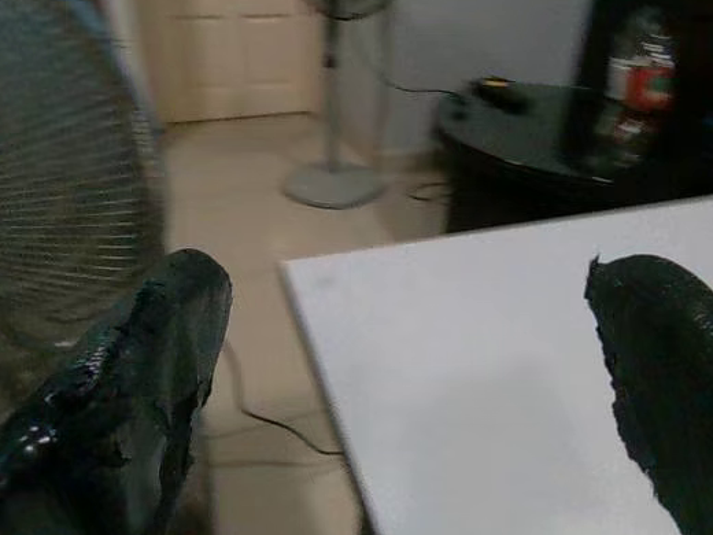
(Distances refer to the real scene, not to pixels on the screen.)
d(pixel (76, 206), pixel (641, 312)) = 0.44 meters.
camera range to pixel (300, 270) = 0.36 meters.
pixel (678, 277) range from camera = 0.08 meters.
